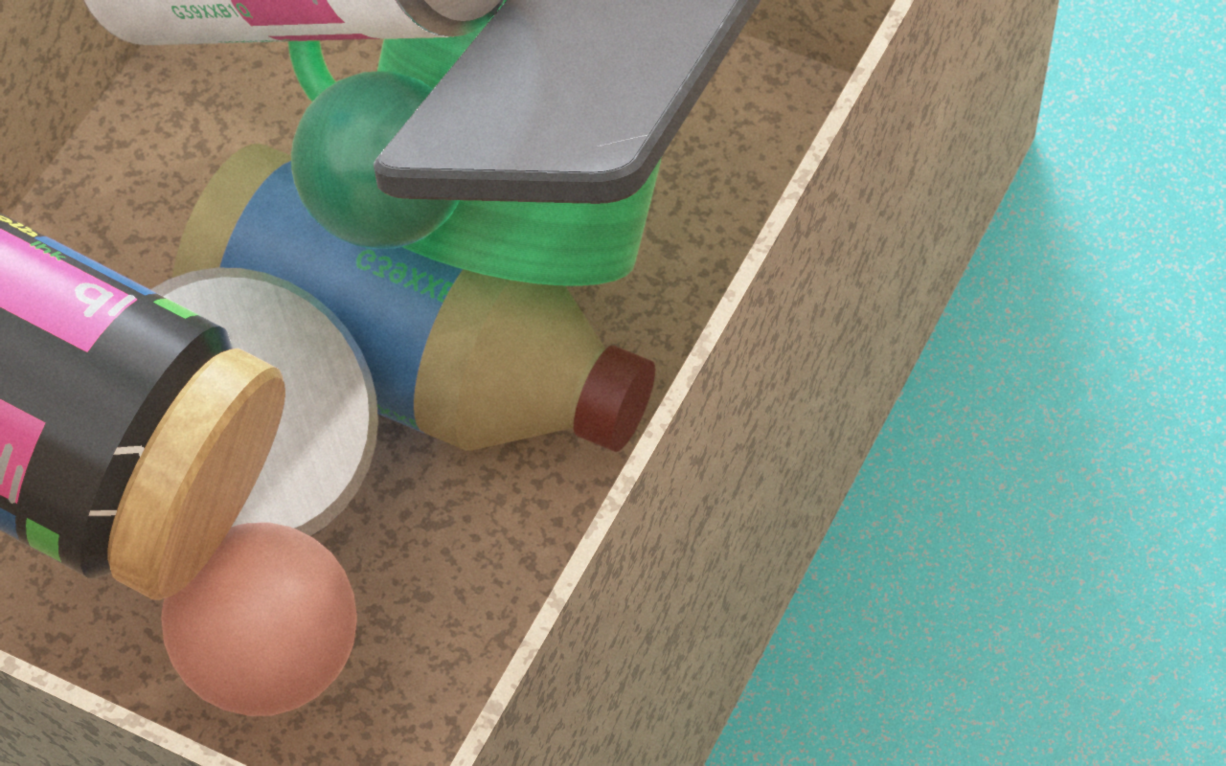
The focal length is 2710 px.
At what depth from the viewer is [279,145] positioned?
924mm

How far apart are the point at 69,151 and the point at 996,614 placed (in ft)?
1.154

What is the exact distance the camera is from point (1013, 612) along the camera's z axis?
823mm

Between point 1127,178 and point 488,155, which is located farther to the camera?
point 1127,178

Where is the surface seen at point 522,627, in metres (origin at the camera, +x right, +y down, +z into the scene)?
(-0.027, 0.074, 0.821)

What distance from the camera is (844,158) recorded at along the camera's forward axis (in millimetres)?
664

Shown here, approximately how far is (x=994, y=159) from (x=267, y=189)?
0.757 feet

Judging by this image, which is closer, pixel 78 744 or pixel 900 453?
pixel 78 744

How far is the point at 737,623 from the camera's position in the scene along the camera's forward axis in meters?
0.764

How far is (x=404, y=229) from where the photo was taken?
75.2 centimetres

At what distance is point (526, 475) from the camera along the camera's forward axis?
85.0cm

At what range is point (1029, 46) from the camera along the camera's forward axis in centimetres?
84.5

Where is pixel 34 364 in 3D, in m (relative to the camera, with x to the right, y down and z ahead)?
(-0.146, -0.005, 0.681)

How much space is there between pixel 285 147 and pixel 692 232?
14.3 centimetres

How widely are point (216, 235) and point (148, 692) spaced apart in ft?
0.460

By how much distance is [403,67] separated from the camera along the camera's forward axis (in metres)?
0.790

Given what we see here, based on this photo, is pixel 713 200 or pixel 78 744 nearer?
pixel 78 744
